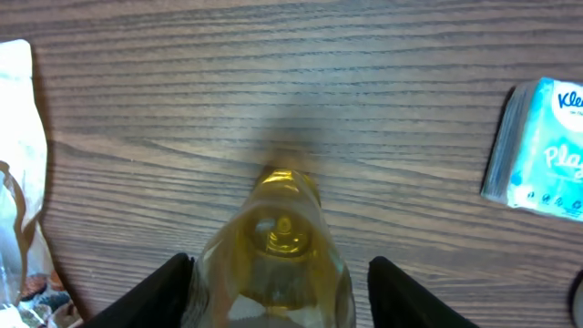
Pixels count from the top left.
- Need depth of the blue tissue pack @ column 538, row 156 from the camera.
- About 0.164 meters
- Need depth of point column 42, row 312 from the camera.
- About 0.181 meters
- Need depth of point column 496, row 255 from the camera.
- About 0.196 meters
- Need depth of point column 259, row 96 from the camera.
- About 0.192 meters
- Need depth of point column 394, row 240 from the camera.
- About 0.196 meters
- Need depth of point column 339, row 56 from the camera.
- About 0.189 meters
